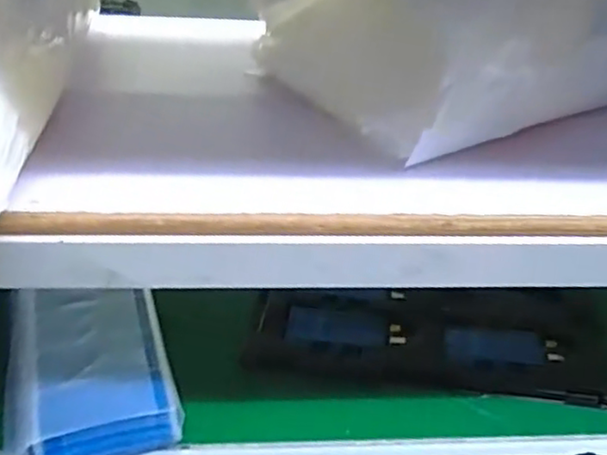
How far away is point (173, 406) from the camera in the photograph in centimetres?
52.4

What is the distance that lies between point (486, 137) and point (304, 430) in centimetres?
28.5

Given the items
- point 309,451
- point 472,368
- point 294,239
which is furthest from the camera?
point 472,368

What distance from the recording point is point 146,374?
53.9 centimetres

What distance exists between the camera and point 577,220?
1.331ft

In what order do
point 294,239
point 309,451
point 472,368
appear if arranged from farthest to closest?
point 472,368
point 309,451
point 294,239

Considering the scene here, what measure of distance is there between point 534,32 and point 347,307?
1.060 ft

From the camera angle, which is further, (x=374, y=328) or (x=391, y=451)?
(x=374, y=328)

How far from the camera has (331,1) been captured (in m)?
0.515

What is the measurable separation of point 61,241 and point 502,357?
1.299 ft

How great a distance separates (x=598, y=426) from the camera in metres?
0.556

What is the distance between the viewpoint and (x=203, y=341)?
59.9cm

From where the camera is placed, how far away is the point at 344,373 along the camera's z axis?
1.924 ft

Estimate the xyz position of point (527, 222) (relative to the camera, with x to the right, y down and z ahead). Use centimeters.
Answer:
(13.7, -0.3, 40.0)

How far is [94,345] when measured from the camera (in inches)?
21.95

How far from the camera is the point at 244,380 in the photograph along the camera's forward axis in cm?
57.9

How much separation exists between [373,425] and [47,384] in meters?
0.261

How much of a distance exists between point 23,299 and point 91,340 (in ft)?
0.256

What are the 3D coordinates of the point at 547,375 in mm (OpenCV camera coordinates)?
(219, 133, 588)

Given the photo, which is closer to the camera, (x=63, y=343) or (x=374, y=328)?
(x=63, y=343)

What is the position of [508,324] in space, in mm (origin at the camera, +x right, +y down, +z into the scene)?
(200, 95, 639)

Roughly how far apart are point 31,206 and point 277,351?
0.913 ft

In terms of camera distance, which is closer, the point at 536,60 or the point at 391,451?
the point at 536,60
